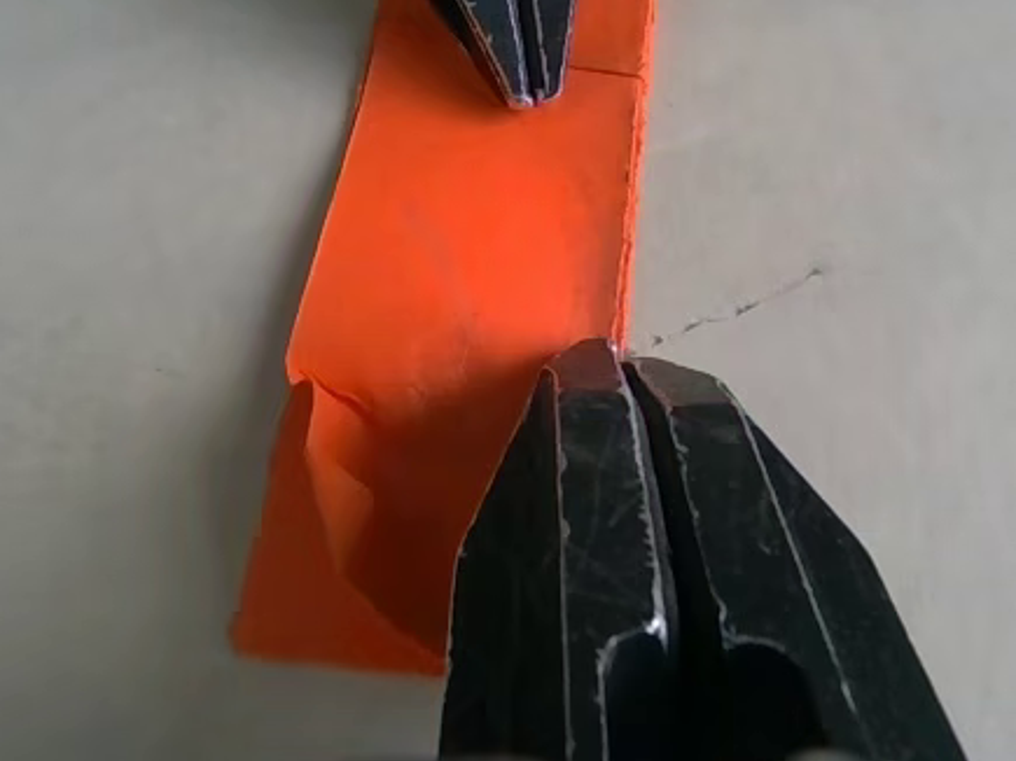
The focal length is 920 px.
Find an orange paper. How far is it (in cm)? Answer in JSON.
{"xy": [475, 253], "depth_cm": 11.3}
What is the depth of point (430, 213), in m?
0.114
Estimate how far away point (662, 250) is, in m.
0.117
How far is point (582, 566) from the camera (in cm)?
6.1
